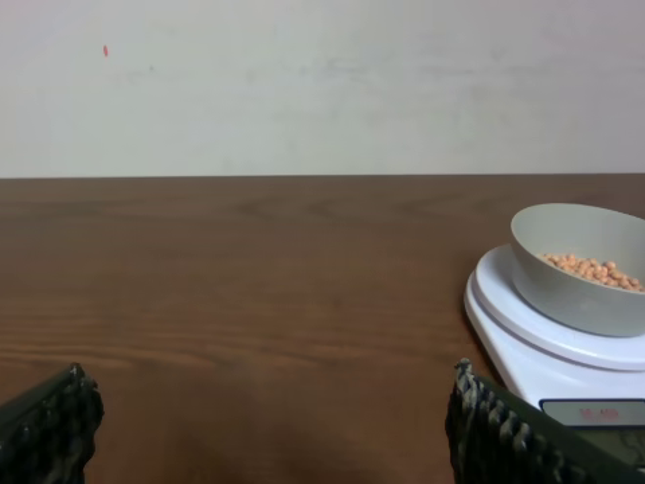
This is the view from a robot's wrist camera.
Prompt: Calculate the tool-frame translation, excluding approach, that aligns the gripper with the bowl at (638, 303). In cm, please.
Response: 21.2 to the right / 7.2 down

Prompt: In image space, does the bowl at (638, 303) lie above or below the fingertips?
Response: above

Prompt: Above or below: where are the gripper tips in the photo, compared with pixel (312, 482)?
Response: above

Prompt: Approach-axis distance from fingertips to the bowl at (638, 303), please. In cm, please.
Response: 14.2

